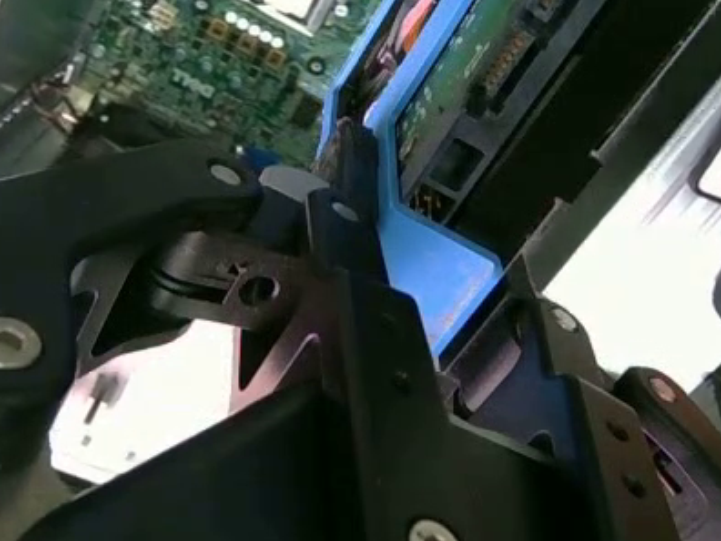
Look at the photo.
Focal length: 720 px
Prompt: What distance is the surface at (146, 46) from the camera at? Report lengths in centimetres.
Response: 42.6 centimetres

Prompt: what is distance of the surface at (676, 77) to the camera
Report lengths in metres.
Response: 0.274 metres

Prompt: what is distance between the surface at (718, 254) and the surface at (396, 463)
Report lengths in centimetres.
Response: 51.7 centimetres

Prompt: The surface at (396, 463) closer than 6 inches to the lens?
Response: yes

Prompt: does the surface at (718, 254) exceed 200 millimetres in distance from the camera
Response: yes

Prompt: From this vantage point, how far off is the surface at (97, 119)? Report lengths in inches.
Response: 14.6 inches

